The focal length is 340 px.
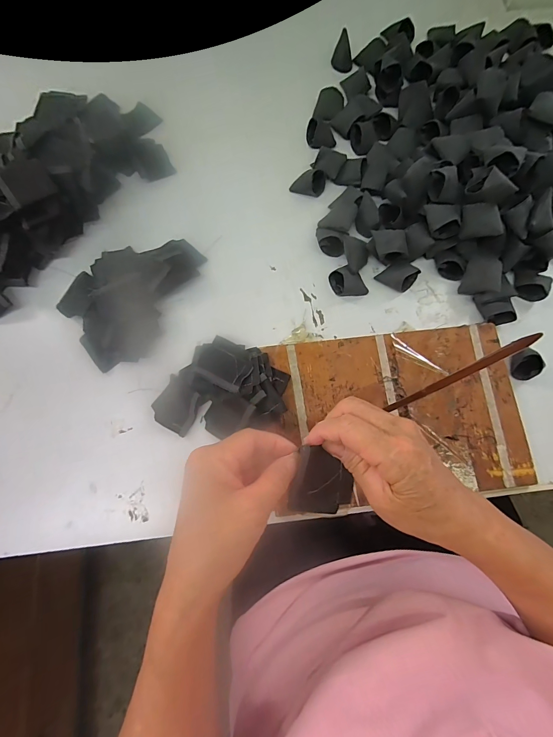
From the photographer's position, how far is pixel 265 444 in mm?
237

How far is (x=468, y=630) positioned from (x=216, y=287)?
396mm

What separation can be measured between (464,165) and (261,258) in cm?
27.6

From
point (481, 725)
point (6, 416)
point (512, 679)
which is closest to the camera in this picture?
point (481, 725)

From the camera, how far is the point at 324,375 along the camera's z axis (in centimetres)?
37.1

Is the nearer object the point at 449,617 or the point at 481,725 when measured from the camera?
the point at 481,725

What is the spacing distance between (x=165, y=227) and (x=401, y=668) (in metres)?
0.495

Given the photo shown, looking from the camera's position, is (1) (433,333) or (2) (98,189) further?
(2) (98,189)

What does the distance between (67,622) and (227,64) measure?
1.195 meters

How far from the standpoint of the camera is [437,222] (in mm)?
368

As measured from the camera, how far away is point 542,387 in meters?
0.383

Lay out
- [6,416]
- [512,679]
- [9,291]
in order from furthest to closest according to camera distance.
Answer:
[9,291] → [6,416] → [512,679]

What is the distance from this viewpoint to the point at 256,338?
0.391 metres

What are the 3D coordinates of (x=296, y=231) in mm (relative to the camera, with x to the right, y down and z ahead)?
(26, -174, 427)

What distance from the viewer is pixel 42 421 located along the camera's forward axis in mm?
370

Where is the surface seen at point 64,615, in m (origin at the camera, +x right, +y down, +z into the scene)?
(-0.507, 0.591, 0.801)

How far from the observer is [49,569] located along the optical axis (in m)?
0.781

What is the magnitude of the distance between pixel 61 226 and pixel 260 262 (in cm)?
23.4

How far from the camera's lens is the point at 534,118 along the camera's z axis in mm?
393

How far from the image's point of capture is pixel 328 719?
0.209m

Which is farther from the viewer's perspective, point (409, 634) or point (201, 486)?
point (409, 634)

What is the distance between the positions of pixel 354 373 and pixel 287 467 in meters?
0.171

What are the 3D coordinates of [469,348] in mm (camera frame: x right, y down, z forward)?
(218, -22, 379)
